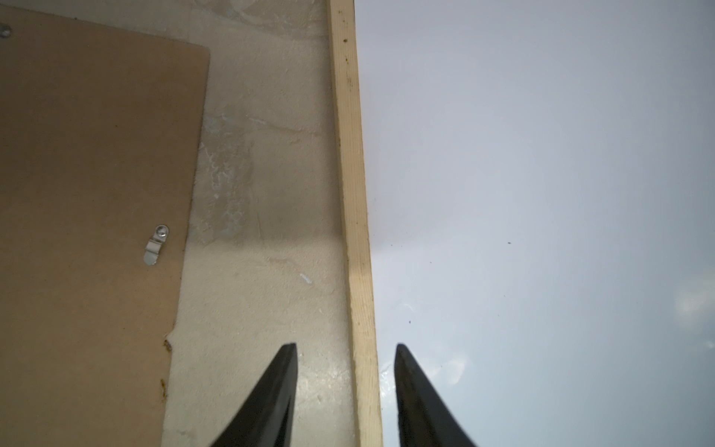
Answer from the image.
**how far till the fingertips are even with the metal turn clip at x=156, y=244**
Approximately 7.0 centimeters.

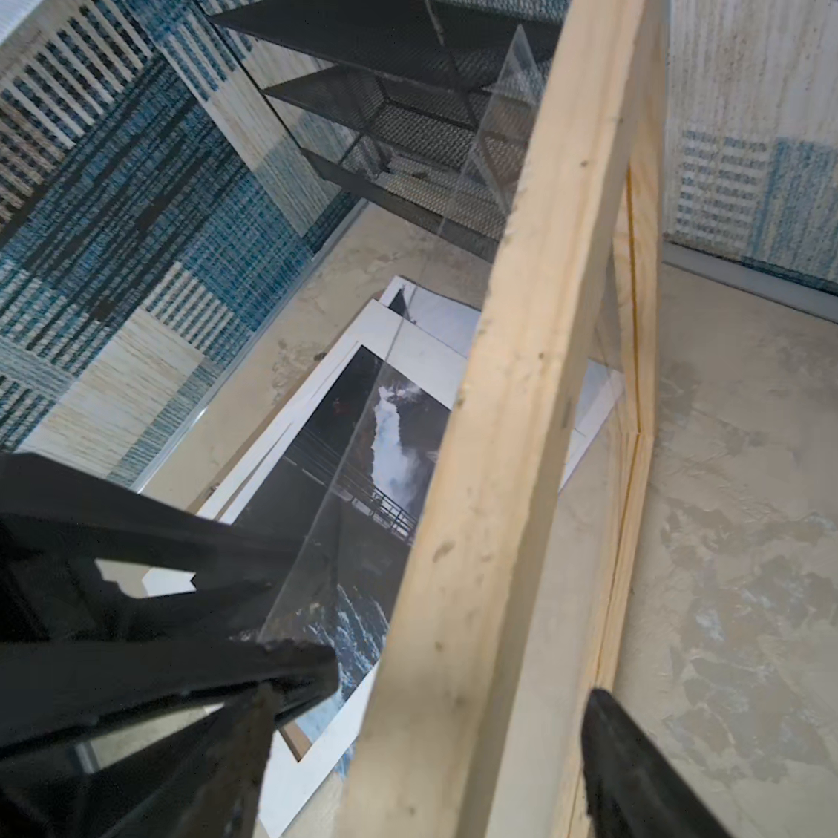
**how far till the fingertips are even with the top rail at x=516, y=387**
Approximately 2.9 centimeters.

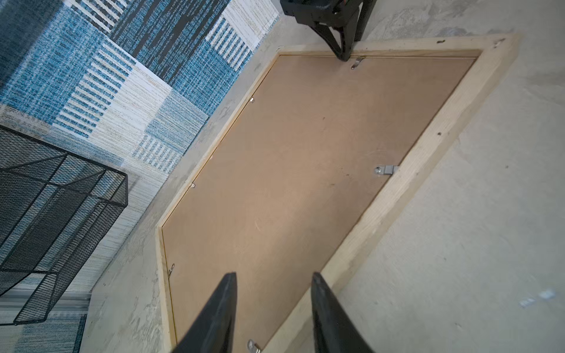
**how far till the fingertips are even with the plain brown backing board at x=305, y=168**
Approximately 15.1 centimeters.

